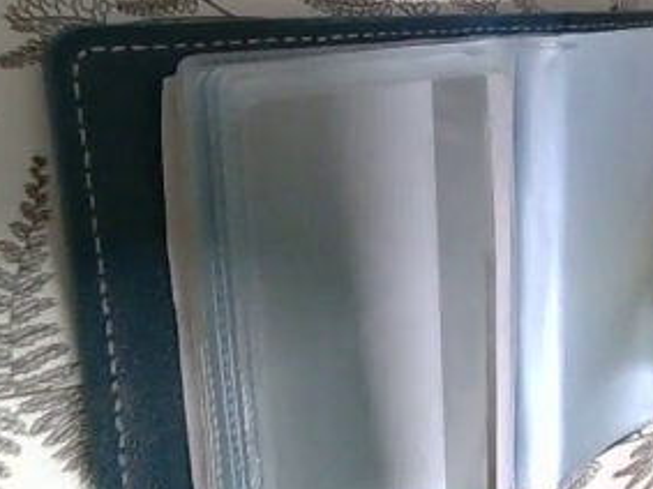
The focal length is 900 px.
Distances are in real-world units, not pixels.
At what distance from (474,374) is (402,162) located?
45 mm

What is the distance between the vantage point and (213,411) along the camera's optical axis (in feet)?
0.467

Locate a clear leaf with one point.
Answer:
[351,330]

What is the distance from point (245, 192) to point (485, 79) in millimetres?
50

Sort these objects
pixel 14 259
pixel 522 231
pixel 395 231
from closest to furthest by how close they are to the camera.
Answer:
pixel 14 259 → pixel 395 231 → pixel 522 231

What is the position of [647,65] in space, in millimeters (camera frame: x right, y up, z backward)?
(69, 39, -186)

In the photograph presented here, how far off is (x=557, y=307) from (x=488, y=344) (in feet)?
0.069

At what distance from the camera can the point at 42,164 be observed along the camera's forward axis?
128 mm

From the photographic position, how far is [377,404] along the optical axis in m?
0.157

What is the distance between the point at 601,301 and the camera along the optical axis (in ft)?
0.627

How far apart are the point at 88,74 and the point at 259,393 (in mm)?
54

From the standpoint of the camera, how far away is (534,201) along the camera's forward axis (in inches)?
6.78

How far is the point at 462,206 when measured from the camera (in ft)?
0.523

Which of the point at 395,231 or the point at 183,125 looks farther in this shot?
the point at 395,231

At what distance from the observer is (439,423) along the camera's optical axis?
0.166m

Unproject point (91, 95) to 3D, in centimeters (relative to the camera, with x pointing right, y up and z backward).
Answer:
(-3.1, 2.0, -12.7)

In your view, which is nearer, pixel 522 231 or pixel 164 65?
pixel 164 65

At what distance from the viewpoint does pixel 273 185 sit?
0.138m
